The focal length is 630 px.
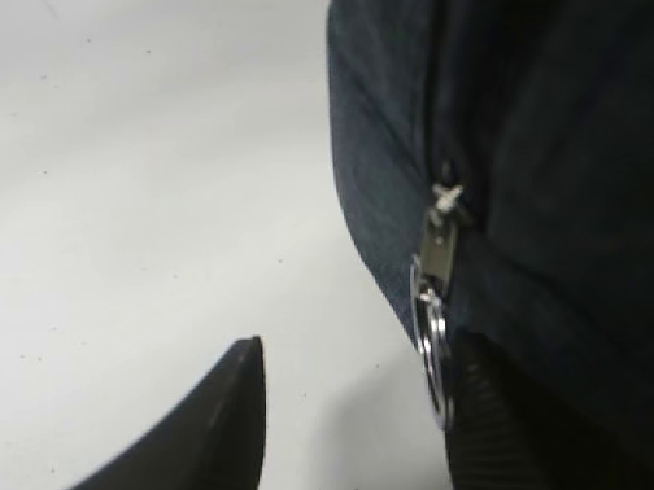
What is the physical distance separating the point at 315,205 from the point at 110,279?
0.238 ft

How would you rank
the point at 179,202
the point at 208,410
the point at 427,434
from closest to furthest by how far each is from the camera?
the point at 208,410 → the point at 427,434 → the point at 179,202

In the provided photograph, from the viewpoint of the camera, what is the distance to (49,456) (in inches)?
7.19

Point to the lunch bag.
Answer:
(593, 153)

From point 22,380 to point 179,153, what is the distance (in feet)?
0.317

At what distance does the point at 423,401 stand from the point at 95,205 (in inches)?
5.51

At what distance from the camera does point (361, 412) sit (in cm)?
17.5

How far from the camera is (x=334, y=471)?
0.546 feet

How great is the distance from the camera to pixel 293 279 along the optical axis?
0.205 m

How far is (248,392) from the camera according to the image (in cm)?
10.1

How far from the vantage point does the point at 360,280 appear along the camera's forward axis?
7.89 inches

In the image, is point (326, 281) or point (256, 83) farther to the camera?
point (256, 83)

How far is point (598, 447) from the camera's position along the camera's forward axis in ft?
0.262

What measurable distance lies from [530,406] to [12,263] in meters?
0.195

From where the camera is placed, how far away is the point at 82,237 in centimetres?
22.9

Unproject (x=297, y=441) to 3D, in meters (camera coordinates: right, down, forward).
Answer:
(-0.008, 0.053, 0.173)

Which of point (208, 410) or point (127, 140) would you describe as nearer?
point (208, 410)

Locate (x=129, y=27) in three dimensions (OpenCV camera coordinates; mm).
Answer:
(-91, -100, 300)
